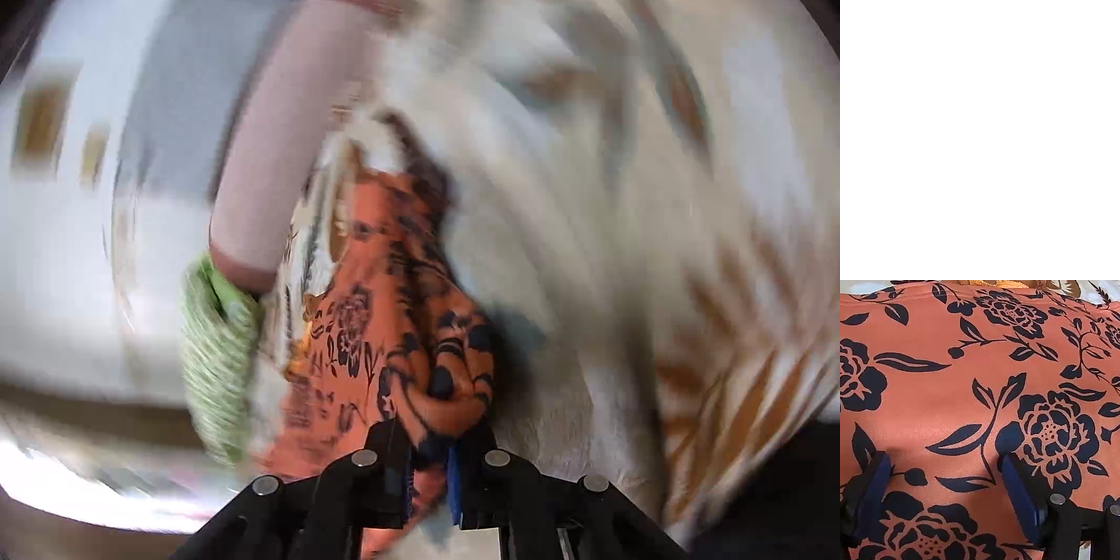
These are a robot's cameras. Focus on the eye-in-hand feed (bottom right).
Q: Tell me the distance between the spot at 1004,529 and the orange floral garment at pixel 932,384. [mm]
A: 95 millimetres
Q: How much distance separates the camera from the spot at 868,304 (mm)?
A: 150 millimetres
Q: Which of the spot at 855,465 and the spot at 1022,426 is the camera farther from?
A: The spot at 1022,426
